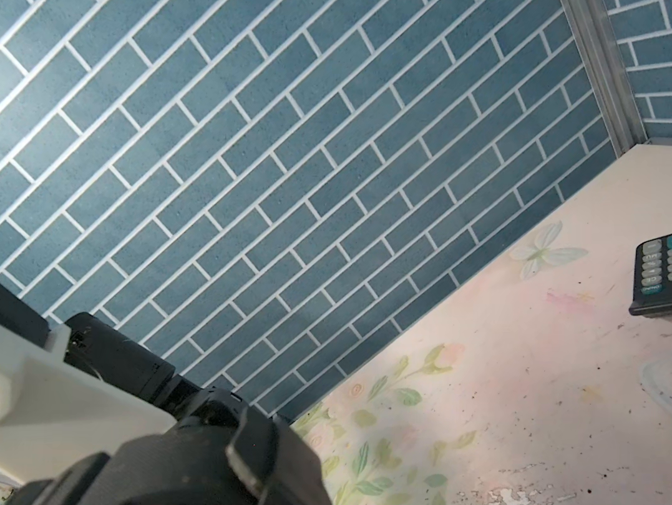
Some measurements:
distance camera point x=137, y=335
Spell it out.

twenty-six inches

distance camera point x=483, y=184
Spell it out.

twenty-eight inches

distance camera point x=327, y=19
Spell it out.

twenty-four inches

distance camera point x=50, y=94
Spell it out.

twenty-two inches

